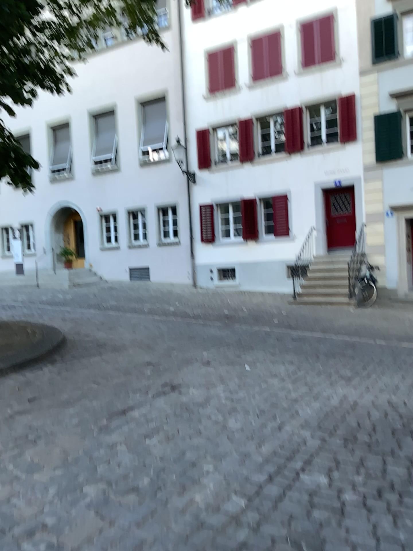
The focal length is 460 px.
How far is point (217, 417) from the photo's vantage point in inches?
152

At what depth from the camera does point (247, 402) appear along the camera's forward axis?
4293mm

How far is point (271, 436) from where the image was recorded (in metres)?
3.47

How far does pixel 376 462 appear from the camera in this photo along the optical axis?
9.97 ft

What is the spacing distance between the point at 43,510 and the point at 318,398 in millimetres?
2852

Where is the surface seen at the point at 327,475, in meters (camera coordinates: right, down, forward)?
(0.75, 1.28, 2.84)

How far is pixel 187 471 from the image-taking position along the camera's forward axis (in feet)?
9.36

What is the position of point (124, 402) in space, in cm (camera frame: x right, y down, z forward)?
(-73, 121, 417)

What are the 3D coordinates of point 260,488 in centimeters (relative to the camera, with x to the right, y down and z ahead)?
(32, 127, 266)

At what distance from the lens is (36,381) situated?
188 inches

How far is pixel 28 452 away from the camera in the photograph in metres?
3.11

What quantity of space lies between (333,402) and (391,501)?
1.82 metres

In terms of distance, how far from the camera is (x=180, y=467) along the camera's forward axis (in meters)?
2.91

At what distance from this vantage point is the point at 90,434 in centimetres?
342
